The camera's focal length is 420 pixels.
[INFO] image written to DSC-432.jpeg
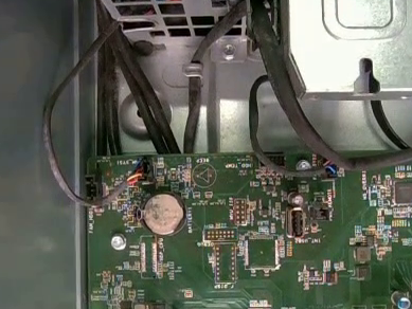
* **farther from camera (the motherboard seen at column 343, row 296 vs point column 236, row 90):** point column 236, row 90
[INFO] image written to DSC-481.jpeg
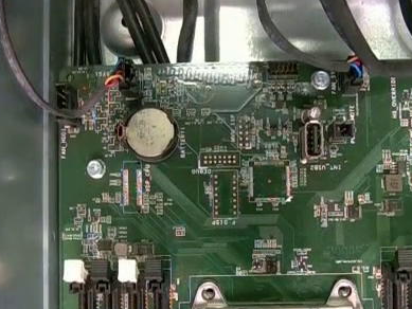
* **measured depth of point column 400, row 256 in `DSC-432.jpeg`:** 7.9 inches
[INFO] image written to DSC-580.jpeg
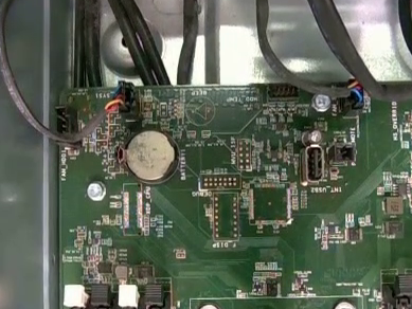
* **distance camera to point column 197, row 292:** 6.7 inches
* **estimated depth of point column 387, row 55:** 7.4 inches
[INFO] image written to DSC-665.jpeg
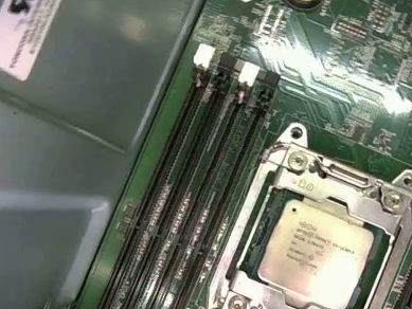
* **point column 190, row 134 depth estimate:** 7.6 inches
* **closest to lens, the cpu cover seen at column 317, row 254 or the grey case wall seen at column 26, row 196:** the grey case wall
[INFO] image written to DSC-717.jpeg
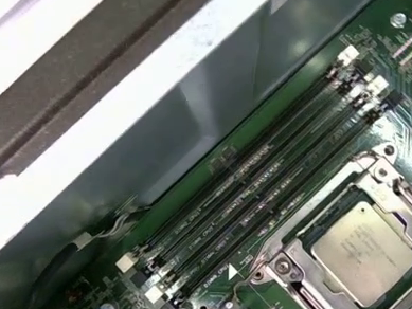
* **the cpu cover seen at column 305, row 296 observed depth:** 8.0 inches
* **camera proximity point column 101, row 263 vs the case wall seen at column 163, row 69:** the case wall seen at column 163, row 69
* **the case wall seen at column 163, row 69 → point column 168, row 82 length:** 0.1 inches
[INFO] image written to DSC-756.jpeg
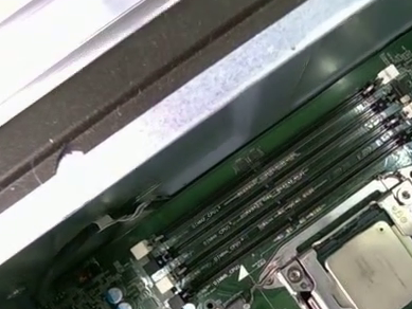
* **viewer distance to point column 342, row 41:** 5.8 inches
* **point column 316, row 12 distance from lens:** 2.8 inches
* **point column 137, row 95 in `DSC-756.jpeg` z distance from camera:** 2.8 inches
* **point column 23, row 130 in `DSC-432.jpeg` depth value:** 6.5 inches
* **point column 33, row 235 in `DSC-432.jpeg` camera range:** 6.6 inches
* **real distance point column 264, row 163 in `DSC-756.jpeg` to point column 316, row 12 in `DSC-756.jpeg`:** 5.7 inches
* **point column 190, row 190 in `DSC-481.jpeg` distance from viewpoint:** 6.9 inches
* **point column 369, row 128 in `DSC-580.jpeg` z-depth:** 6.8 inches
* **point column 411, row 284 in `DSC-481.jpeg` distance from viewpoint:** 6.2 inches
